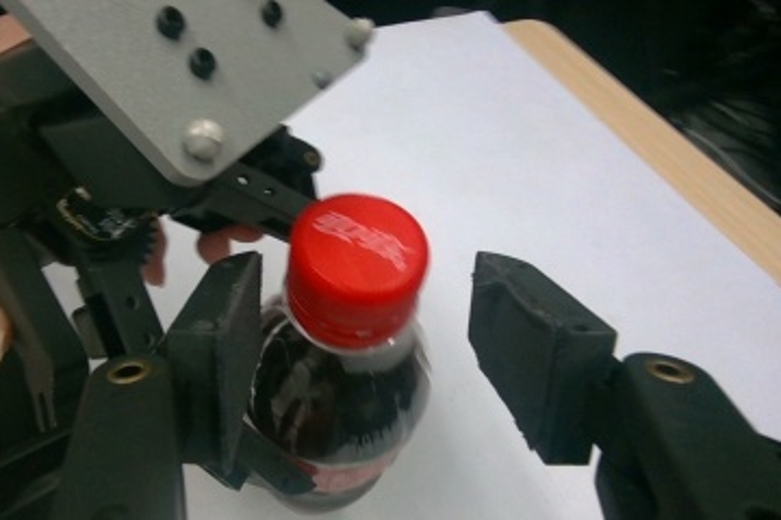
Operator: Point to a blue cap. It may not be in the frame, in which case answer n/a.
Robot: n/a
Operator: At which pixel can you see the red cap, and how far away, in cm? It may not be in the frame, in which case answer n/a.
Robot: (356, 265), 8.3cm
